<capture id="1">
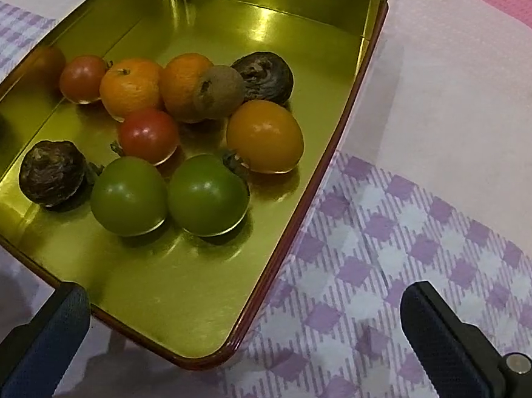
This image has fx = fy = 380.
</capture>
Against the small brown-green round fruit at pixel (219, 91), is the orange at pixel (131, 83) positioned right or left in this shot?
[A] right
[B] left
[B]
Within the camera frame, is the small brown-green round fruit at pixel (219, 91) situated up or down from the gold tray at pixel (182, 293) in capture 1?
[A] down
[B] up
[B]
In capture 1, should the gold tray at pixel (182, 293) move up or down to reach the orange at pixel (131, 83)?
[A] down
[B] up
[B]
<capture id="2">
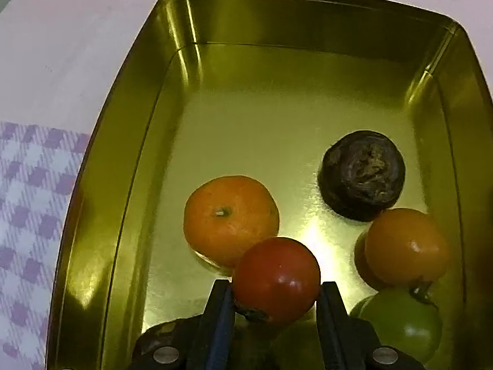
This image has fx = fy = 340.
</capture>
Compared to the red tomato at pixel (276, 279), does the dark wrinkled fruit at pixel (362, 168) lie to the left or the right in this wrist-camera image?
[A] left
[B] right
[B]
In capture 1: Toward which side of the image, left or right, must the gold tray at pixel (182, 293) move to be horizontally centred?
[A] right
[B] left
[A]
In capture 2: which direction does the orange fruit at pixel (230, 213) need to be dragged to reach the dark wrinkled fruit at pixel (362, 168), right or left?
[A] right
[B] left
[A]
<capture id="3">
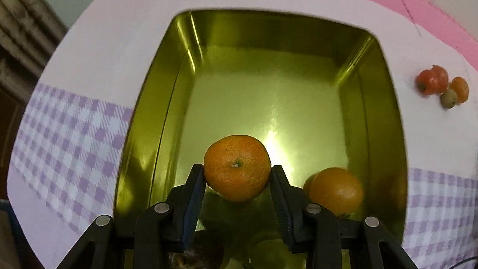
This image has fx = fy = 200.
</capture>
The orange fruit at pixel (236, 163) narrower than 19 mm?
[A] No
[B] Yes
[A]
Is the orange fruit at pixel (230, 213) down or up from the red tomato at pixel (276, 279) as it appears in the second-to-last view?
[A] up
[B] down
[A]
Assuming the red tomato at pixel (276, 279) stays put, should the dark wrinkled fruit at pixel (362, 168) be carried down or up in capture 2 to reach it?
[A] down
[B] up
[A]
